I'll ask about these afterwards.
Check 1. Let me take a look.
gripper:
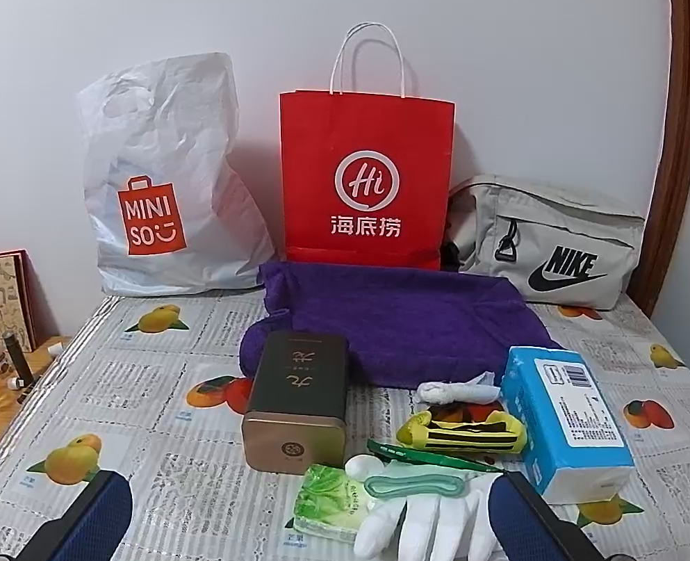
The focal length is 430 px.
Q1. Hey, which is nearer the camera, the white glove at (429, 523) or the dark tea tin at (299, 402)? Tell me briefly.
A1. The white glove, it seems.

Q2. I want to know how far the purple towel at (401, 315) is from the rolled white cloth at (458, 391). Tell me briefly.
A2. Close to 17.9 cm.

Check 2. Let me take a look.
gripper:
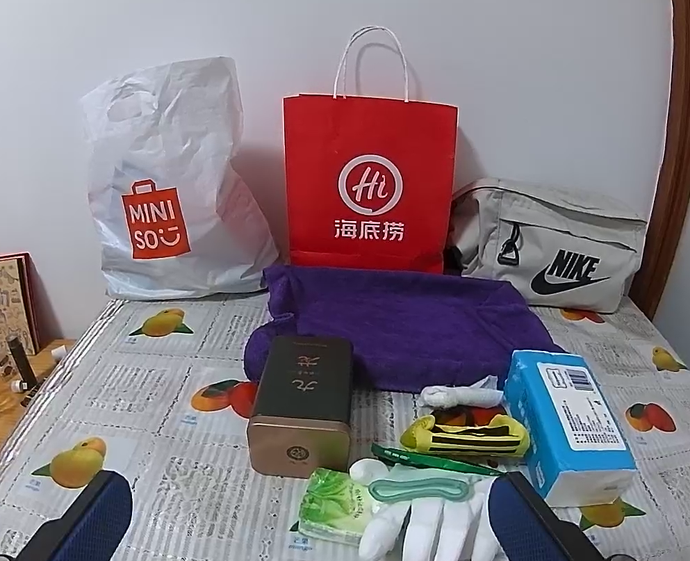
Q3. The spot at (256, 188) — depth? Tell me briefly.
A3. It's roughly 69.0 cm from the lens.

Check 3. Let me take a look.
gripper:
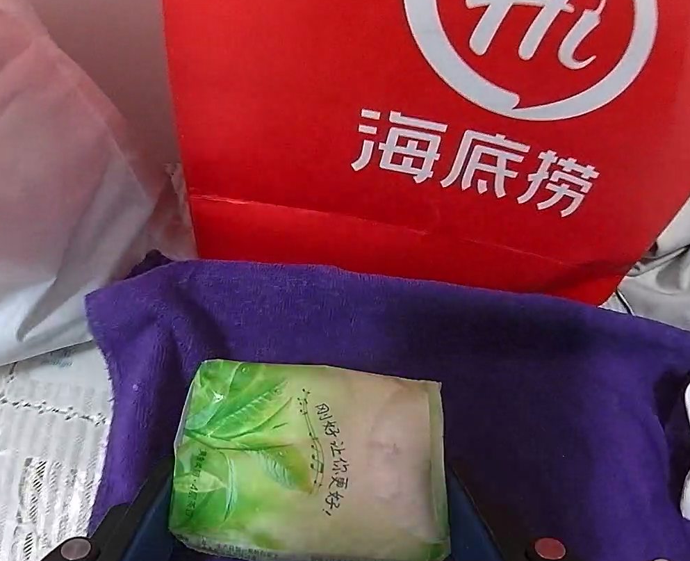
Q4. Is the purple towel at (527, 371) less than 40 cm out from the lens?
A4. yes

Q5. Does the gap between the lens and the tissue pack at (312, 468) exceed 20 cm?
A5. no

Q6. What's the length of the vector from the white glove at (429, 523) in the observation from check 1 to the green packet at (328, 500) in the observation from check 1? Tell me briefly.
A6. ~8.5 cm

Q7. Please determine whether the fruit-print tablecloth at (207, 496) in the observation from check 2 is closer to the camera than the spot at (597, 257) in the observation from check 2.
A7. yes

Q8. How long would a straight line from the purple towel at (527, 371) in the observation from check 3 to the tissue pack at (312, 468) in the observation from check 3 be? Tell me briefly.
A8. It's about 14.3 cm.

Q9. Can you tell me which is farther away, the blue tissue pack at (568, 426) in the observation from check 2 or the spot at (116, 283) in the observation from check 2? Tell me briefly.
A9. the spot at (116, 283) in the observation from check 2

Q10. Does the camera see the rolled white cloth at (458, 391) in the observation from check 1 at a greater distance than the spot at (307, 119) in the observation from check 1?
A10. no

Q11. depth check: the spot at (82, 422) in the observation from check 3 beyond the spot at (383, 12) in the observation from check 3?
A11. yes

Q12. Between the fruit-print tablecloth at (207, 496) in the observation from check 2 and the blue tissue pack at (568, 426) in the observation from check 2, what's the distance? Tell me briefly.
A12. About 31.5 cm, straight-line.

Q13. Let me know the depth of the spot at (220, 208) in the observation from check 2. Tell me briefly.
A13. Close to 50.5 cm.

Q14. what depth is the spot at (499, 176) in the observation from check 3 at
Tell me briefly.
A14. 15.3 cm, roughly.

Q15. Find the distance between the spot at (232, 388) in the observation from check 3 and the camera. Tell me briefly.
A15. Roughly 11.2 cm.

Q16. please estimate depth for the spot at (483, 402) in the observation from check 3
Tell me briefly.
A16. About 18.5 cm.

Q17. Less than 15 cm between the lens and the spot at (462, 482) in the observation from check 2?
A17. no

